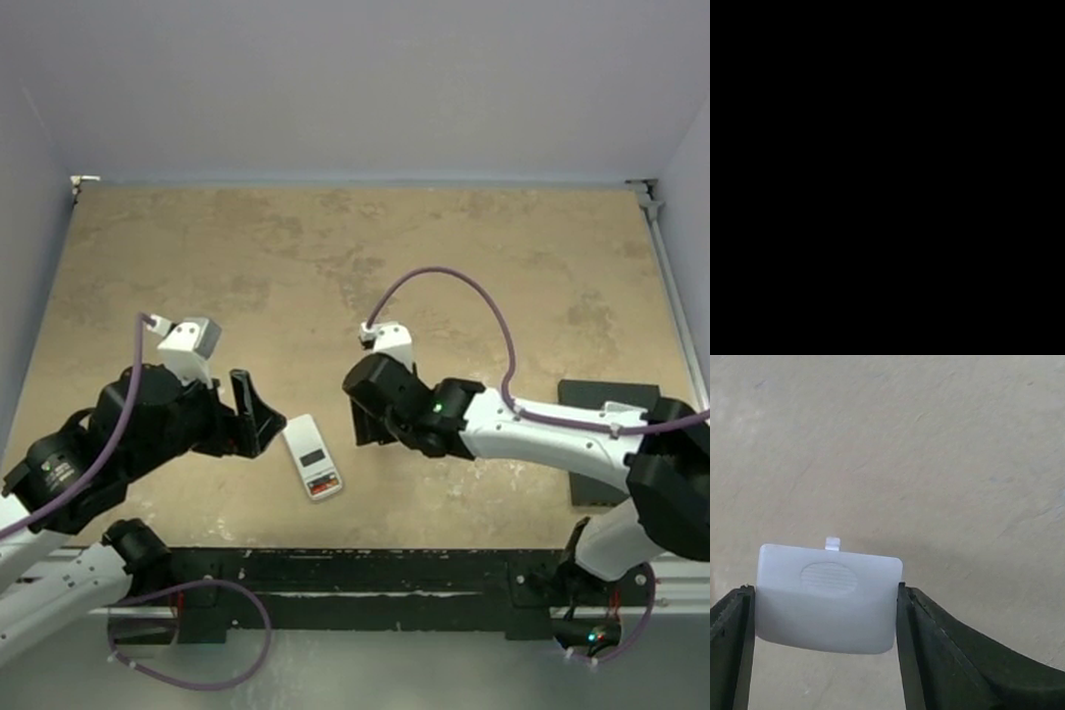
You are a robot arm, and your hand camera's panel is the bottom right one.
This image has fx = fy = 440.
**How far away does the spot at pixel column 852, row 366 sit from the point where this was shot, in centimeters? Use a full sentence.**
The spot at pixel column 852, row 366 appears at a camera distance of 20.2 cm.

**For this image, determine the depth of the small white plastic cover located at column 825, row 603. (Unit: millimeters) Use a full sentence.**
The small white plastic cover located at column 825, row 603 sits 152 mm from the camera.

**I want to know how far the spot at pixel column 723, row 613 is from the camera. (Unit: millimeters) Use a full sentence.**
The spot at pixel column 723, row 613 is at a depth of 109 mm.

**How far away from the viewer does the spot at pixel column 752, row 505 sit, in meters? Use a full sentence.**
Measured from the camera, the spot at pixel column 752, row 505 is 0.211 m away.

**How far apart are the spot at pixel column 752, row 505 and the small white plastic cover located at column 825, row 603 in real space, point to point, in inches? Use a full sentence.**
Measured in 3D, the distance from the spot at pixel column 752, row 505 to the small white plastic cover located at column 825, row 603 is 3.3 in.

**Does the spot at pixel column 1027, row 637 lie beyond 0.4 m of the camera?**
No.

